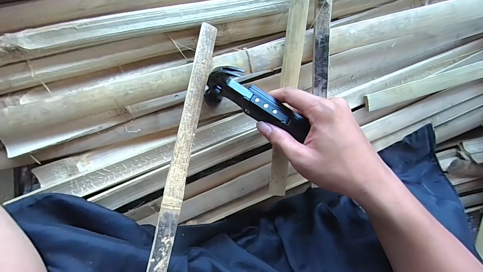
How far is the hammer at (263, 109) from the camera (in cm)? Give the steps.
Edges: (207, 82), (310, 125)
Actual size parallel to the image plane: about 12.2 cm
Apparent size = sqrt((310 - 207)^2 + (125 - 82)^2) = 112 px
Focal length: about 250 px
Distance = focal length * actual size / apparent size = 250 * 12.2 / 112 = 27.2 cm
